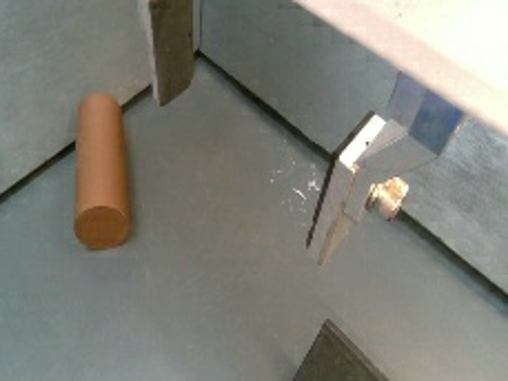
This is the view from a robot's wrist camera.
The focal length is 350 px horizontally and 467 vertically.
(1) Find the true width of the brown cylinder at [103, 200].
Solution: The brown cylinder at [103, 200]: about 3.7 centimeters.
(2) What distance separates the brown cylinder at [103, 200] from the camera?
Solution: Depth: 25.2 centimeters.
